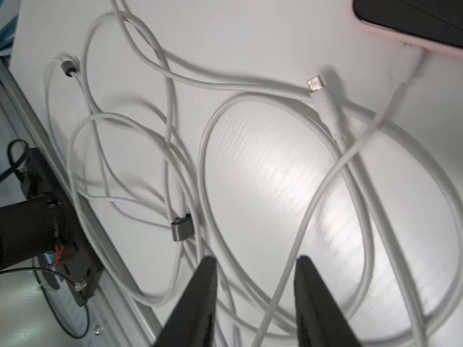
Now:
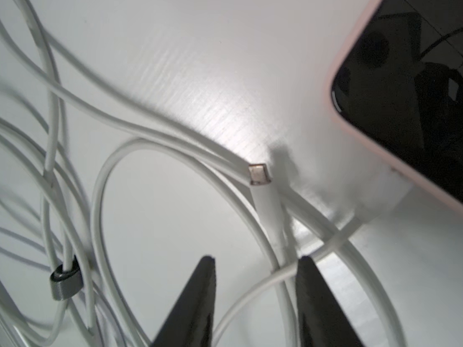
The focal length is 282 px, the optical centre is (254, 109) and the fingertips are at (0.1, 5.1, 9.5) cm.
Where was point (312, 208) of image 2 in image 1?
[360, 107]
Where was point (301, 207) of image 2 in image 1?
[352, 107]
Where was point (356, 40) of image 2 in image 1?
out of view
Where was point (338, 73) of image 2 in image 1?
out of view
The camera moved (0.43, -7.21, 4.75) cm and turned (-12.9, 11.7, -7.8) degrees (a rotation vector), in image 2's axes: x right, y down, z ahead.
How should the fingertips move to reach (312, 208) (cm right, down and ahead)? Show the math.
Same point in image 1: (360, 107)
Lens distortion: small
With the camera's turn undone = (360, 107) rotated by (12.9, -11.7, 7.8) degrees = (303, 54)
Shift in y = 54 − 208 = -154 px
Pixels from centre = 54 − 109 = -55 px
Depth = (focal length × move down − pixels from centre × move ahead) / shift = (282 × (-7.21) − (-55) × 4.75) / (-154) = (-2033.22 − (-261.25)) / (-154) = -1771.97 / (-154) = 11.5 cm
Right of the camera ≈ 2.4 cm
Down from the camera ≈ 3.8 cm
From the fingertips = (right, down, depth) − fingertips = (2.4, 3.8, 11.5) − (0.1, 5.1, 9.5) = (2.3, -1.3, 2.0) cm
Would the fingertips close on that exact spot? no
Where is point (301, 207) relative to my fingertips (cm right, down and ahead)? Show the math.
Same point in image 1: (352, 107)
Lens distortion: small
With the camera's turn undone = (352, 107) rotated by (12.9, -11.7, 7.8) degrees = (296, 53)
Shift in y = 53 − 207 = -154 px
Pixels from centre = 53 − 109 = -56 px
Depth = (focal length × move down − pixels from centre × move ahead) / shift = (282 × (-7.21) − (-56) × 4.75) / (-154) = (-2033.22 − (-266)) / (-154) = -1767.22 / (-154) = 11.5 cm
Right of the camera ≈ 1.9 cm
Down from the camera ≈ 3.7 cm
From the fingertips = (right, down, depth) − fingertips = (1.9, 3.7, 11.5) − (0.1, 5.1, 9.5) = (1.8, -1.4, 2.0) cm
Would the fingertips close on that exact spot? no
